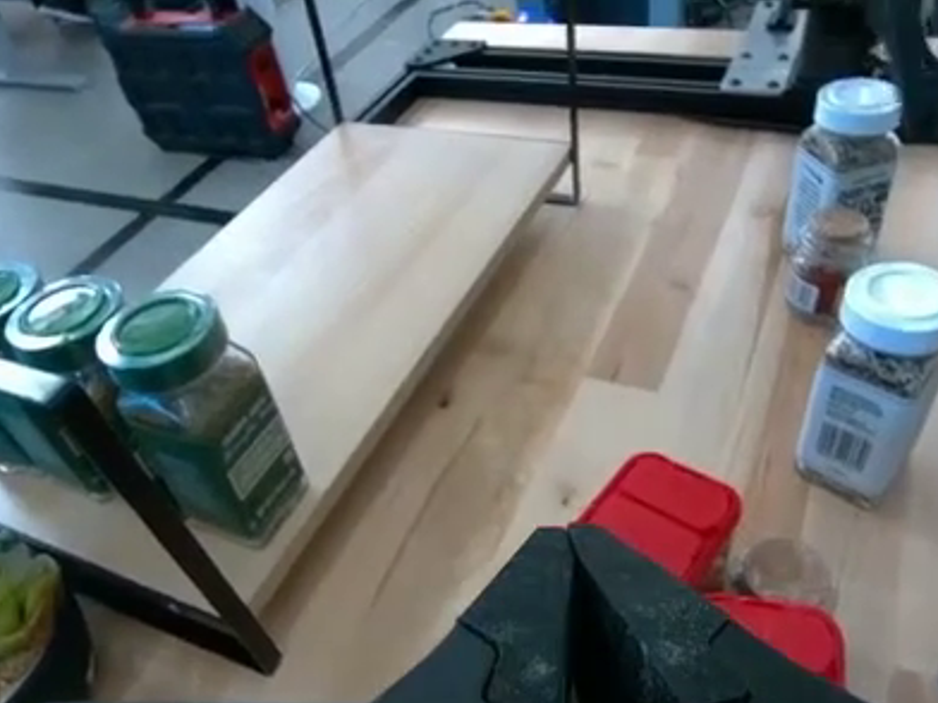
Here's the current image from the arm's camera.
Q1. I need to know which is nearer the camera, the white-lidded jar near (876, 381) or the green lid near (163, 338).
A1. the green lid

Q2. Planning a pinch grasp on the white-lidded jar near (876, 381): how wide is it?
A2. around 0.046m

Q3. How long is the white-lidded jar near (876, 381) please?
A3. around 0.110m

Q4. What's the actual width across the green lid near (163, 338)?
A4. around 0.042m

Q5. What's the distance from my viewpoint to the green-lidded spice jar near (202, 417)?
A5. around 0.283m

